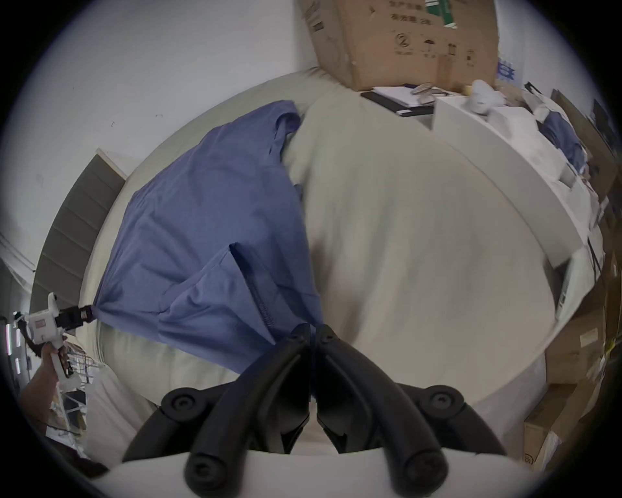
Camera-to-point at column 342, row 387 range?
In camera coordinates, the point at column 342, row 387 has a depth of 6.1 cm.
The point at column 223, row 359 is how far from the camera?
The estimated depth of the point at column 223, row 359 from the camera is 14.5 cm.
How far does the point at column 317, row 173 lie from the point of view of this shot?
The camera sees the point at column 317, row 173 at a depth of 22.3 cm.
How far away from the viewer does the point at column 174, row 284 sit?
From the look of it, the point at column 174, row 284 is 19.9 cm from the camera.
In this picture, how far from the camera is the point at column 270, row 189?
The photo places the point at column 270, row 189 at a depth of 21.9 cm.
